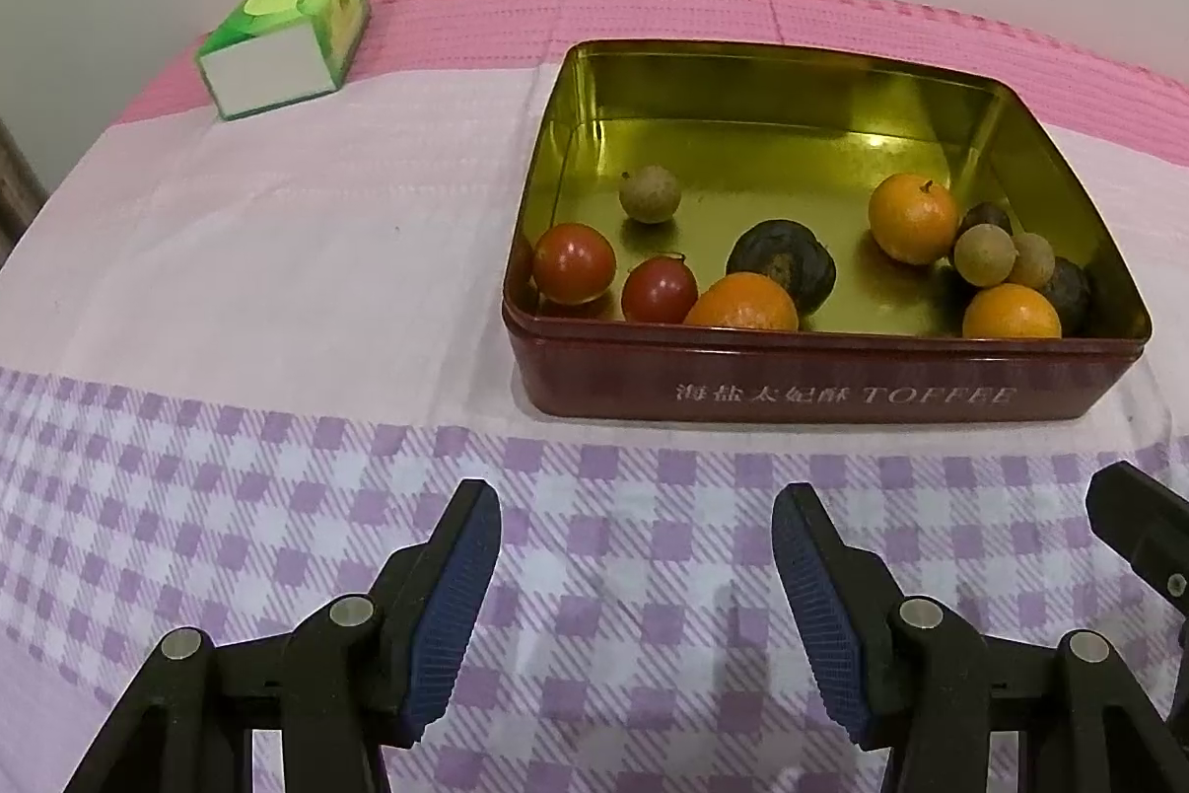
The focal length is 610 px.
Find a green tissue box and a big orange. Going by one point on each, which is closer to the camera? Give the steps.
Green tissue box: at (287, 43), depth ≈ 30.9 cm
Big orange: at (747, 302), depth ≈ 18.4 cm
Compare the depths: 18.4 < 30.9
Closer to the camera: big orange
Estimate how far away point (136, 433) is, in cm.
19.6
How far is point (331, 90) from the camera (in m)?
0.345
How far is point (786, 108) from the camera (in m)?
0.295
